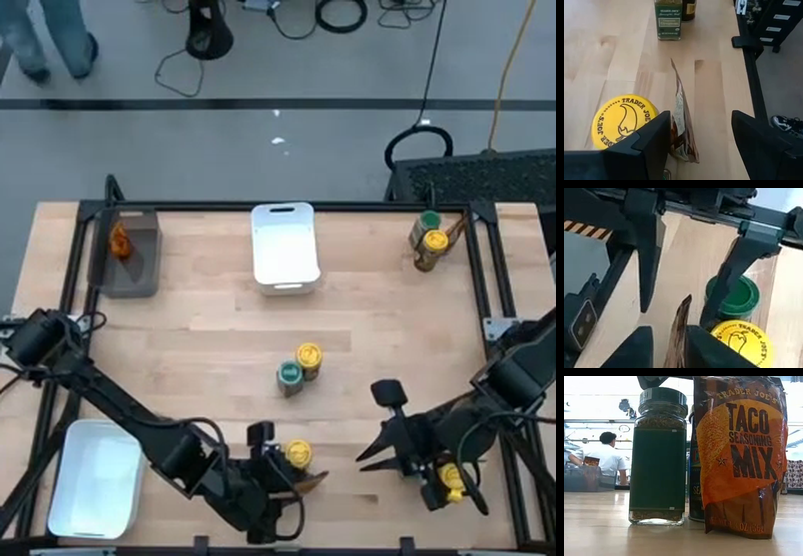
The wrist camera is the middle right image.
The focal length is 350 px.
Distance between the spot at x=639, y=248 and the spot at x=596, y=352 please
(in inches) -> roughly 6.8 inches
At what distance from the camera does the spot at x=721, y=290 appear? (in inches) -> Close to 10.0 inches.
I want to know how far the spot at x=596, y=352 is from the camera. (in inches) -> About 14.6 inches from the camera.
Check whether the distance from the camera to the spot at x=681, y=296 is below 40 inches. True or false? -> True
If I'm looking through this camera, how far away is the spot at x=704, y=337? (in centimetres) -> Roughly 9.6 centimetres from the viewpoint.
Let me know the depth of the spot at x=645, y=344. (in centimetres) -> It's 8.7 centimetres away.
